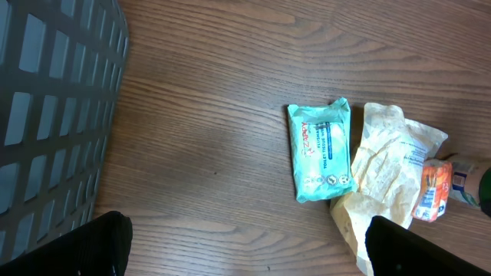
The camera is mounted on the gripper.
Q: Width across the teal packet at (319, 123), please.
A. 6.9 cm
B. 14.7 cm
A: A.
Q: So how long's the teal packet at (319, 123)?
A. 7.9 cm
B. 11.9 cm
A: B.
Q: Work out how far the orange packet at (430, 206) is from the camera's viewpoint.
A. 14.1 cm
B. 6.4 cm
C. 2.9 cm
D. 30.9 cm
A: D.
